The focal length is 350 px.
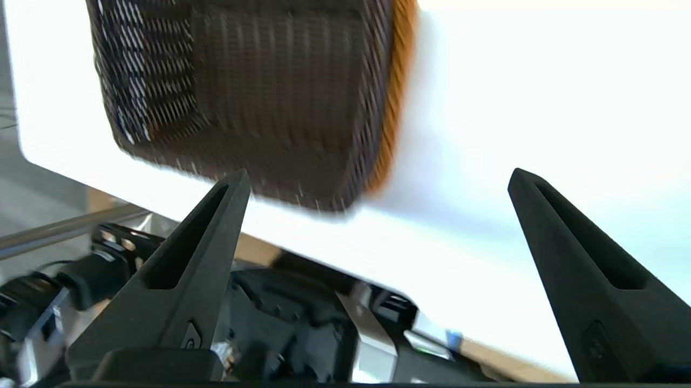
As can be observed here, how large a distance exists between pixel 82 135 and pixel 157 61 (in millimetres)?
316

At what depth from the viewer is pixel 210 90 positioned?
0.462m

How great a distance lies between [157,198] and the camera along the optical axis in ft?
1.904

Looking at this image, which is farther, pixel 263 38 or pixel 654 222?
pixel 263 38

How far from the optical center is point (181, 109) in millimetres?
456

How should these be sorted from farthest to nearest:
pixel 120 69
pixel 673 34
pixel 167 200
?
pixel 167 200 > pixel 120 69 > pixel 673 34

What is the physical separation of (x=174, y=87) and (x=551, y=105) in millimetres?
442

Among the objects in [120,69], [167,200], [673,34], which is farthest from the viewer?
[167,200]

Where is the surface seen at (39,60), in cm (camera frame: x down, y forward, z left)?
(-24.3, 62.0, 54.8)

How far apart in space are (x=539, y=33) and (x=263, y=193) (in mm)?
320

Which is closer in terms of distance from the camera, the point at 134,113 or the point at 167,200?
the point at 134,113

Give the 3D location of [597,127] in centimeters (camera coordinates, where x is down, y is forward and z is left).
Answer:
(-6.8, 34.3, -24.9)

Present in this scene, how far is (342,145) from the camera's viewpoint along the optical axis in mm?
406

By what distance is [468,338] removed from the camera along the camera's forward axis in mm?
430

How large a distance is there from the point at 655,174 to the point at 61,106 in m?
0.873

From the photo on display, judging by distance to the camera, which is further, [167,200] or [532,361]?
[167,200]

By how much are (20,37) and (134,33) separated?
42.5 cm

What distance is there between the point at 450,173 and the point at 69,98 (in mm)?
661

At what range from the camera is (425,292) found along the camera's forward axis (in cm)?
43.9

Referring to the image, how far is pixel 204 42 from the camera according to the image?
1.473 ft

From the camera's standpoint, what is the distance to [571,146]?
354 mm

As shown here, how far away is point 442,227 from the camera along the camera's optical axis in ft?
1.372

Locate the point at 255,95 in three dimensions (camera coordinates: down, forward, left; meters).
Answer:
(-0.127, 0.440, 0.115)
